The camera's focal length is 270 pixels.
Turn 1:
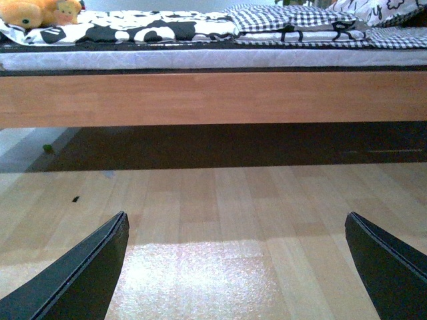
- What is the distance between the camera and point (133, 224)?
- About 0.879m from the camera.
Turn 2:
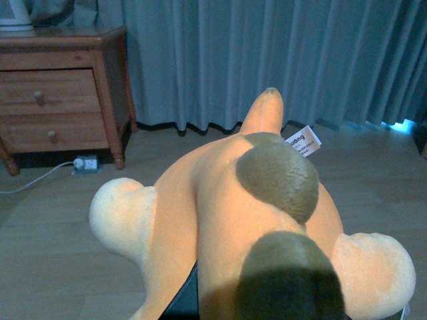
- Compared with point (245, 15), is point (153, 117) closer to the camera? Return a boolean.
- False
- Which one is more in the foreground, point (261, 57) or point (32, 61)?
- Point (32, 61).
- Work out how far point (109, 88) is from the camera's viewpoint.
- Somewhere near 0.875m.
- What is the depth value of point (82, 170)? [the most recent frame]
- The camera is 1.041m from point (82, 170).
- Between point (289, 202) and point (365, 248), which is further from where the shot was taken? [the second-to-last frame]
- Looks like point (289, 202).
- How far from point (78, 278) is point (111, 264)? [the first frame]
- I'd say 0.018m.
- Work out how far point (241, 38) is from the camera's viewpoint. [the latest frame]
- Around 1.122m.
